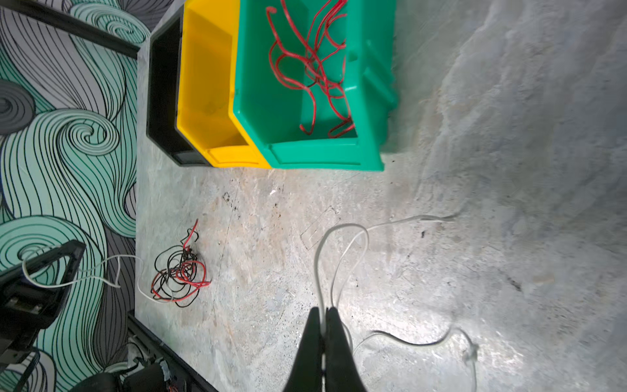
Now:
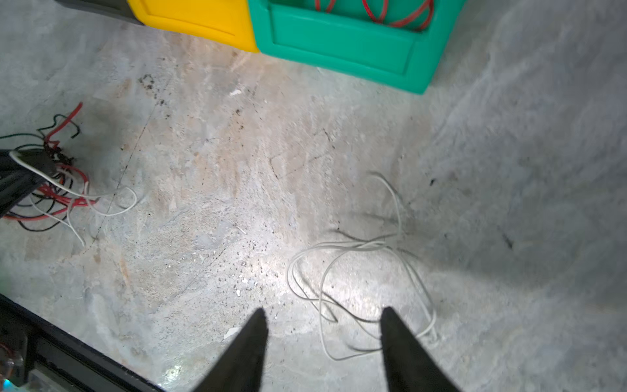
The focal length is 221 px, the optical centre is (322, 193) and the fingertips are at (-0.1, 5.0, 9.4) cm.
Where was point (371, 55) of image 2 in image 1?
[335, 156]
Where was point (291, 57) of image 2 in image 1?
[292, 167]
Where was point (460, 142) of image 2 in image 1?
[438, 194]
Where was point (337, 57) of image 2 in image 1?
[317, 162]
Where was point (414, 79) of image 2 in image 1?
[369, 165]
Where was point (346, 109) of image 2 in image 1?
[343, 187]
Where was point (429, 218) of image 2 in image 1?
[429, 268]
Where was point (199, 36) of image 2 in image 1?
[243, 167]
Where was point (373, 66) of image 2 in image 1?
[340, 162]
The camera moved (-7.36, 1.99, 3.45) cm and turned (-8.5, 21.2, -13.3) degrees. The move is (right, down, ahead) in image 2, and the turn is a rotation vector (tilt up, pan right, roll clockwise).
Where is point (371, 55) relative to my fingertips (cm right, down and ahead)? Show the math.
Match in image 1: (335, 156)
Lens distortion: small
With the camera's turn undone = (335, 156) rotated by (8.5, -21.2, 13.3) degrees = (264, 113)
Disparity in x = 264 − 371 = -107 px
Pixels from centre = 264 − 322 = -58 px
Depth = (focal length × move right − pixels from centre × move ahead) / disparity = (221 × (-7.36) − (-58) × 3.45) / (-107) = (-1626.56 − (-200.1)) / (-107) = -1426.46 / (-107) = 13.3 cm
Right of the camera ≈ 3.0 cm
Down from the camera ≈ -7.8 cm
From the fingertips = (right, down, depth) − fingertips = (3.0, -7.8, 13.3) − (-0.1, 5.0, 9.4) = (3.1, -12.8, 3.9) cm
Would closing now pinch that exact spot? no
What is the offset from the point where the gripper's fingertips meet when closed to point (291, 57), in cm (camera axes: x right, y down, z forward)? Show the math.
Match in image 1: (292, 167)
Lens distortion: small
With the camera's turn undone = (292, 167) rotated by (8.5, -21.2, 13.3) degrees = (210, 109)
Disparity in x = 210 − 291 = -81 px
Pixels from centre = 210 − 322 = -112 px
Depth = (focal length × move right − pixels from centre × move ahead) / disparity = (221 × (-7.36) − (-112) × 3.45) / (-81) = (-1626.56 − (-386.4)) / (-81) = -1240.16 / (-81) = 15.3 cm
Right of the camera ≈ -2.1 cm
Down from the camera ≈ -8.8 cm
From the fingertips = (right, down, depth) − fingertips = (-2.1, -8.8, 15.3) − (-0.1, 5.0, 9.4) = (-2.0, -13.8, 5.9) cm
Would closing now pinch that exact spot? no
